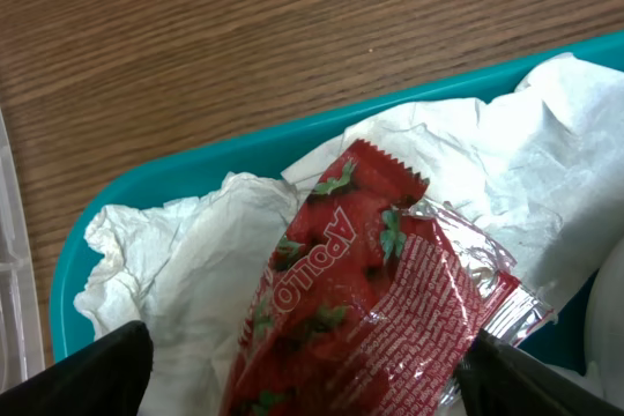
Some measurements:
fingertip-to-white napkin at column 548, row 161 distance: 3.6in
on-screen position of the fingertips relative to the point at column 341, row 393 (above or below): above
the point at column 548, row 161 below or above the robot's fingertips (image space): above
